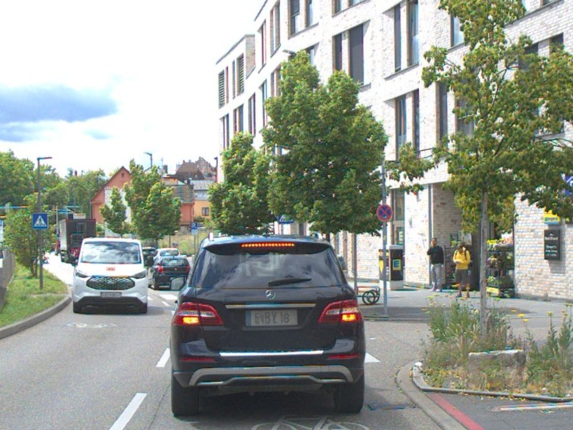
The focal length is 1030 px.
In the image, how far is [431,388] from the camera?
37.4 ft

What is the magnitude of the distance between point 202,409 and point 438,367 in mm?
3740

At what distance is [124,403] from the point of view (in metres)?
11.0

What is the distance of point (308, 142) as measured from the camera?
26.7 meters

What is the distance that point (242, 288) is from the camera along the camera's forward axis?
31.0 ft

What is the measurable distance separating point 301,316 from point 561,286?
2027 centimetres

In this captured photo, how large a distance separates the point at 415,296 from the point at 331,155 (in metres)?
7.19

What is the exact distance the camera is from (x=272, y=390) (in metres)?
9.49

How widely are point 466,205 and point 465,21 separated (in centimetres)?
257

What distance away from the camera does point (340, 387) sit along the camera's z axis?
33.0 feet

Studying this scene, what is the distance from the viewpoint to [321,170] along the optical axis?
26.9 meters

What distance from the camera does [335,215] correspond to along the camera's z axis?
1047 inches

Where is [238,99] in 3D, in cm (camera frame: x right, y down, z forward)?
(-330, -752, 7102)

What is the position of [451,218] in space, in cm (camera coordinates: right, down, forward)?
(594, 12, 3709)

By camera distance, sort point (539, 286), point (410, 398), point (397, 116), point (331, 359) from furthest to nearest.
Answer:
point (397, 116), point (539, 286), point (410, 398), point (331, 359)

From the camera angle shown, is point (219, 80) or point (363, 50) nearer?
point (363, 50)

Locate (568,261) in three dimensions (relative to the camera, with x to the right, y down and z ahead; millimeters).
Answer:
(7645, 1200, 27777)

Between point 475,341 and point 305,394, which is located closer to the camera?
point 305,394

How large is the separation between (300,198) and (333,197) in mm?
1015

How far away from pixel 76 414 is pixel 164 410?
2.99 feet

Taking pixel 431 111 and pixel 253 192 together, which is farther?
pixel 253 192

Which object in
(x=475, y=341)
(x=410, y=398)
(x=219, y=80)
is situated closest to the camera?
(x=410, y=398)

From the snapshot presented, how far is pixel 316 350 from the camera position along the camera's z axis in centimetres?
930
